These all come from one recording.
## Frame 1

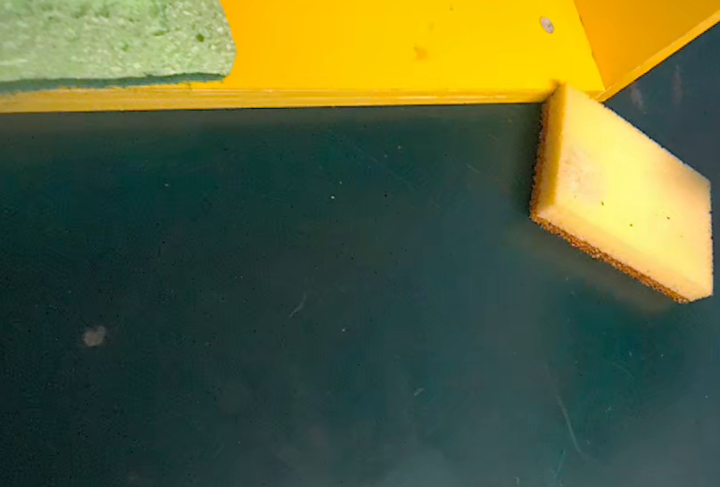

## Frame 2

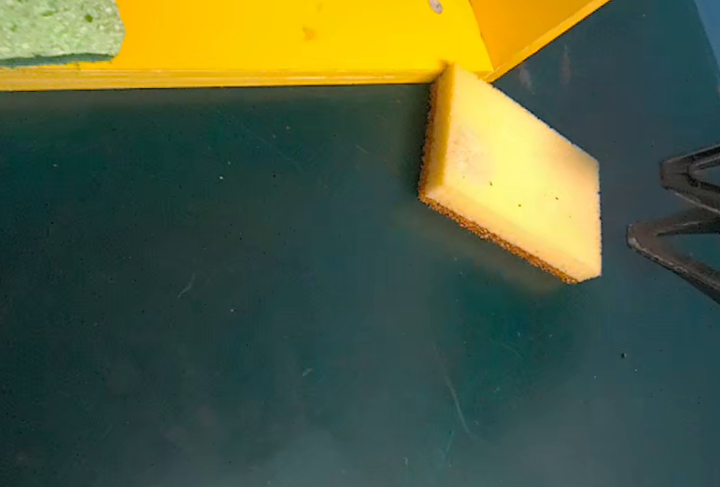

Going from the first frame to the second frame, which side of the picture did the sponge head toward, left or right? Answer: left
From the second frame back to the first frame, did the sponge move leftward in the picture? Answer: no
